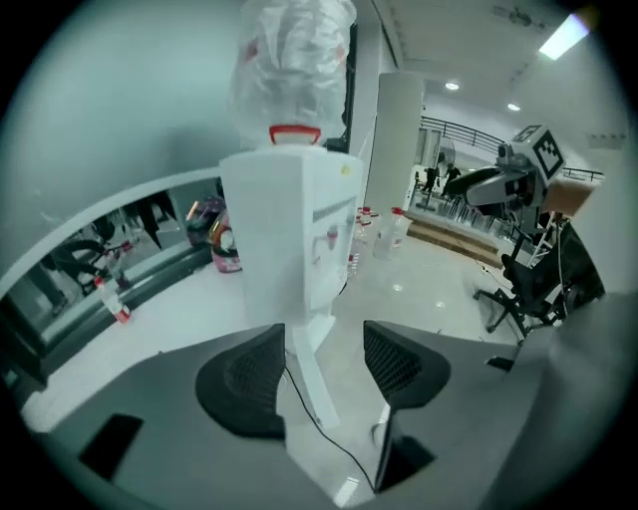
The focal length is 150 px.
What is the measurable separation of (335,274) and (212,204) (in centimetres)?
80.2

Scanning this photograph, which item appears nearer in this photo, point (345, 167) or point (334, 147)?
point (345, 167)

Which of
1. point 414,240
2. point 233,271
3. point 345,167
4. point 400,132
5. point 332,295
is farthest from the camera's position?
point 414,240

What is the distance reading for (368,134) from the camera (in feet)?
3.995

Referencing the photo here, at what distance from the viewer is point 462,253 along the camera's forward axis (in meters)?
1.665

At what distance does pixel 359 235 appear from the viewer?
1039 millimetres

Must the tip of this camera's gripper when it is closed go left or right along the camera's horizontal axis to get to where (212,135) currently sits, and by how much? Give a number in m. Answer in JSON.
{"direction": "left", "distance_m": 0.500}

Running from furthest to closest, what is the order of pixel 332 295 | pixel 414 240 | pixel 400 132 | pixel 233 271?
pixel 414 240 → pixel 400 132 → pixel 233 271 → pixel 332 295

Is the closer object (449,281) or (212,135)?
(212,135)

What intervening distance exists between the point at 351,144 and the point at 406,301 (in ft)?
5.101

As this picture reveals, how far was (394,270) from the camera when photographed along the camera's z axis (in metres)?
1.316

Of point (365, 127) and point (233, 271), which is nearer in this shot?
point (233, 271)

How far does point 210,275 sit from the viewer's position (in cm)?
58.6

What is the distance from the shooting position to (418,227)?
2.054 m

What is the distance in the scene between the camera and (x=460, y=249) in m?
1.664

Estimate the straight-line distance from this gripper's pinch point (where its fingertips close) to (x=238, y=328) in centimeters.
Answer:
46.0

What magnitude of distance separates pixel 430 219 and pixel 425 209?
582 mm

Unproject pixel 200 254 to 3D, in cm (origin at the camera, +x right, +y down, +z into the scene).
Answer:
(-60.8, 1.0, 64.0)

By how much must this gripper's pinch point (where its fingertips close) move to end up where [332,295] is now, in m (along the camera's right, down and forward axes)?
(0.029, 0.089, 0.379)

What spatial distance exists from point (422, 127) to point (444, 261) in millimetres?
1497

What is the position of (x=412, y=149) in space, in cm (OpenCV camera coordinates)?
(83.2, -94.6, 109.8)

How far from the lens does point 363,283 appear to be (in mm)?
1157

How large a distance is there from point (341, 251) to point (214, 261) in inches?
20.66

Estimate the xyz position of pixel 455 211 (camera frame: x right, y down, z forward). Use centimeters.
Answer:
(273.1, -84.0, 242.3)

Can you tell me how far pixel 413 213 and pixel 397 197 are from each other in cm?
123.2

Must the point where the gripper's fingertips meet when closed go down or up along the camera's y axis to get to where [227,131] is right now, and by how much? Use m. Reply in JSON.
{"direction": "up", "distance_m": 0.635}

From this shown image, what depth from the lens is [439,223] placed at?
6.715ft
